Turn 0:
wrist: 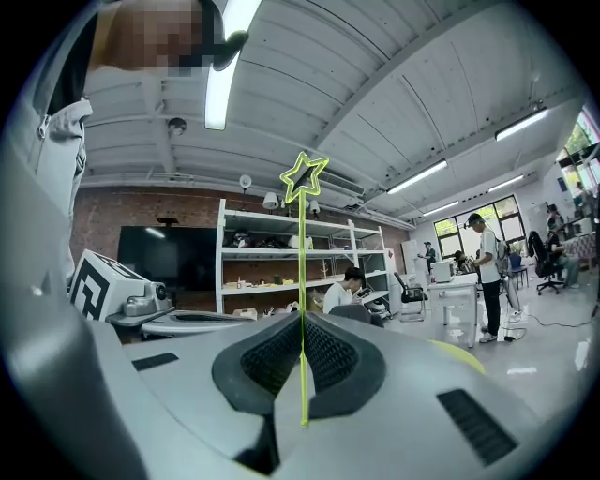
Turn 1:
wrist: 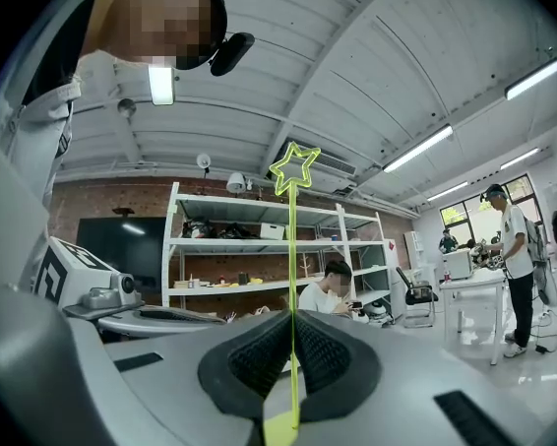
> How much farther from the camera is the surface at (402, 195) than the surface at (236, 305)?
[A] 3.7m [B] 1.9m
[B] 1.9m
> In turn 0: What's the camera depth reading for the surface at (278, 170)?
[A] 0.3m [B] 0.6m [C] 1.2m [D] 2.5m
[D] 2.5m
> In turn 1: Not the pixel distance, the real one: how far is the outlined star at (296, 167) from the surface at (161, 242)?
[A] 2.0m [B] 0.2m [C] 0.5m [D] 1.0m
[A] 2.0m
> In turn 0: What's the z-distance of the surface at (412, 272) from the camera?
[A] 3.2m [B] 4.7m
[B] 4.7m
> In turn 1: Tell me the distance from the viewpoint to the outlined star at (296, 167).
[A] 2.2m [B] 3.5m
[A] 2.2m
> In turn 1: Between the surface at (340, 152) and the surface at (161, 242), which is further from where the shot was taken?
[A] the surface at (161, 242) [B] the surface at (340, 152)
[B] the surface at (340, 152)
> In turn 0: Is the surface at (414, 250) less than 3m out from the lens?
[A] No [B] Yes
[A] No
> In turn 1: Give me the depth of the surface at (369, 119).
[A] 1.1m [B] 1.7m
[B] 1.7m
